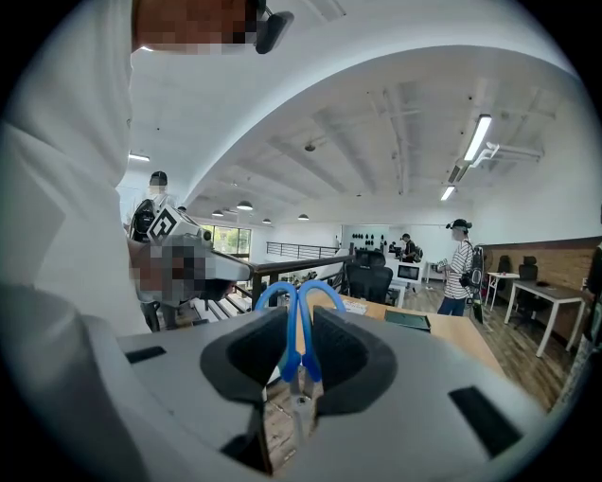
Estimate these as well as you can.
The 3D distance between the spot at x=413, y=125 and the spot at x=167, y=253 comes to 3.55 m.
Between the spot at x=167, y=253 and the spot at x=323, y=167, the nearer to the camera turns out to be the spot at x=167, y=253.
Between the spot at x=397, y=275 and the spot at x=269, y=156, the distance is 4.10 m.
